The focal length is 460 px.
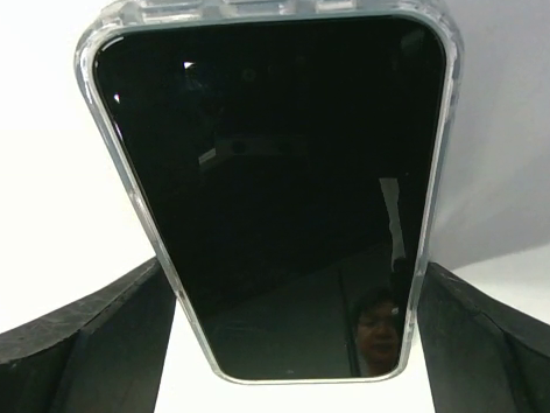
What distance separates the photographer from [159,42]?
0.276ft

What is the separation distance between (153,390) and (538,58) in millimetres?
122

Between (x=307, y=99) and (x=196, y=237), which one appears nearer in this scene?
(x=307, y=99)

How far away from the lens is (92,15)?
97mm

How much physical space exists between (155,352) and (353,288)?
57 mm

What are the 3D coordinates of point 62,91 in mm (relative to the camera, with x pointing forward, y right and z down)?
(111, -50, -27)

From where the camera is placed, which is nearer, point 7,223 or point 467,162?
point 467,162

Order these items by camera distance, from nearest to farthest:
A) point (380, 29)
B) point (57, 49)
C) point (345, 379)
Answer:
point (380, 29)
point (57, 49)
point (345, 379)

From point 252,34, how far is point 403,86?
29mm

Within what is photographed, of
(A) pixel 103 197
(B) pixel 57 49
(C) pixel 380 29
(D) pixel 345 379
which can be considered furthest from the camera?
(D) pixel 345 379

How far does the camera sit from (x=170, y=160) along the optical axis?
10.2cm

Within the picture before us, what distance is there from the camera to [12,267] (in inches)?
6.49

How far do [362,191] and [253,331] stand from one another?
0.221 feet

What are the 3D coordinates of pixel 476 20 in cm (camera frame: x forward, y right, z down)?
(8.8, 4.0, -3.7)

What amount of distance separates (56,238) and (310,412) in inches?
6.05

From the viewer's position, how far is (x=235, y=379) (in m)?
0.17

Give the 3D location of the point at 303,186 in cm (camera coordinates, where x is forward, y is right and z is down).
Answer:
(10.4, 0.7, -0.5)

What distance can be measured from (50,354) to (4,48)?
0.228 feet

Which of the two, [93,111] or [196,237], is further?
[196,237]

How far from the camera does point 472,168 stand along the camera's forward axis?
11.3cm

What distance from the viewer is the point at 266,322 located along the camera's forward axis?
0.14 metres

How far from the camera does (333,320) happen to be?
141mm

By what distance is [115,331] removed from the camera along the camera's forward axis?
98 mm
